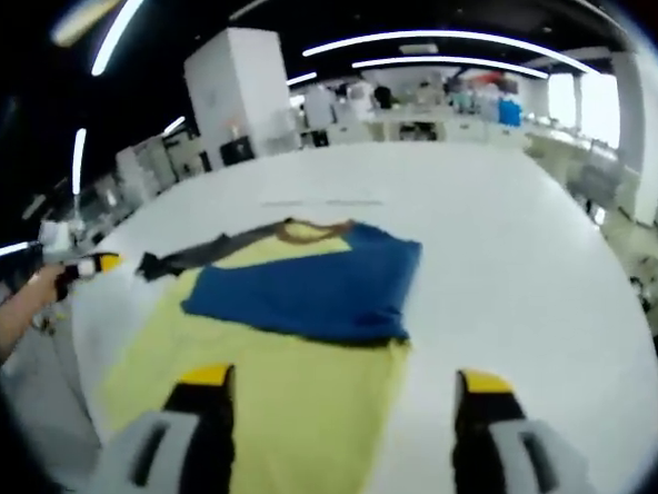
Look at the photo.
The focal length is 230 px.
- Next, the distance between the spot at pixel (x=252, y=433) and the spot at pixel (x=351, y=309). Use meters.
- Looks like 0.15 m.
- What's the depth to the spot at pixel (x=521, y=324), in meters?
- 0.15 m.
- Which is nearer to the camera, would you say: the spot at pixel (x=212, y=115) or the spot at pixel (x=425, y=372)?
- That's the spot at pixel (x=425, y=372).
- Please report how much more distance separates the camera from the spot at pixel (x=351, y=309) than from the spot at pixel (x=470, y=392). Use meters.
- Roughly 0.15 m farther from the camera.
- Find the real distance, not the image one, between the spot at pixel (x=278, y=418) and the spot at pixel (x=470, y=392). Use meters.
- My estimate is 0.14 m.
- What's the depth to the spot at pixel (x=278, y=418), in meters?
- I'd say 0.14 m.
